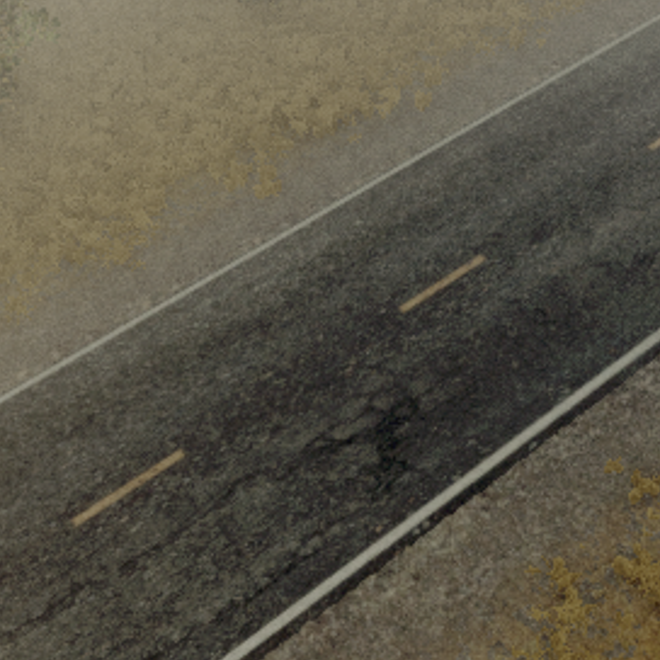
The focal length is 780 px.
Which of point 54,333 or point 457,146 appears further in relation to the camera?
point 457,146

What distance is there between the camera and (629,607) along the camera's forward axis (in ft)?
39.1

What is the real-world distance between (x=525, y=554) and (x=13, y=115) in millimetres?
18393

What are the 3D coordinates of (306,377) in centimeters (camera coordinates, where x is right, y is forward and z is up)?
(-46, 1500, -92)

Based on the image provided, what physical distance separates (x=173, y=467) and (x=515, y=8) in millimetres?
16176

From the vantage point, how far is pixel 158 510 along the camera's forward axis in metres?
13.5

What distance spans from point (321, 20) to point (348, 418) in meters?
14.1

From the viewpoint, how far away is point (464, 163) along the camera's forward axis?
61.0ft

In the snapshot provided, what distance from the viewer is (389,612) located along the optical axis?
12.3 m

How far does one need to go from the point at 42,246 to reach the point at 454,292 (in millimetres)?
10138

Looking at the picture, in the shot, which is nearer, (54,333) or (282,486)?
(282,486)

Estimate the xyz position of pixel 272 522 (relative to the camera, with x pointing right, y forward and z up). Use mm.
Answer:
(-982, 13190, -3295)

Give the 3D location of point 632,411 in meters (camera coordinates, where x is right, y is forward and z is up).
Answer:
(5.44, 14.08, -1.48)

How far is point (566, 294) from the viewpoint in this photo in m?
15.6

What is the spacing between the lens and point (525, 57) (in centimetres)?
2148

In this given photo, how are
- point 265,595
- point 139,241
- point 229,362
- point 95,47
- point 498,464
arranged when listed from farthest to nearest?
point 95,47
point 139,241
point 229,362
point 498,464
point 265,595

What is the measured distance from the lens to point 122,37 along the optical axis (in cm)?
2448

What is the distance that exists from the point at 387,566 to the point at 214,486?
10.9 feet

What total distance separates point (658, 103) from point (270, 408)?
12.4 meters

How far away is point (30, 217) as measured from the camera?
64.3 ft

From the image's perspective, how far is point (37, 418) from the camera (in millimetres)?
15174

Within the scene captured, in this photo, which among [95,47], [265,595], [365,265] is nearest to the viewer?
[265,595]

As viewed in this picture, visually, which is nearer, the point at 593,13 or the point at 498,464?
the point at 498,464
